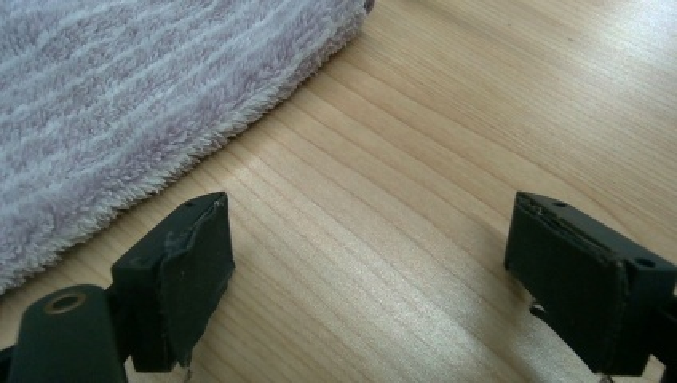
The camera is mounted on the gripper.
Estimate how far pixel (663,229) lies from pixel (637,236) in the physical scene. 0.009 meters
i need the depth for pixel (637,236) 0.106 meters
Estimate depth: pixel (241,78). 0.118 meters
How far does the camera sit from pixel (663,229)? 0.107 meters
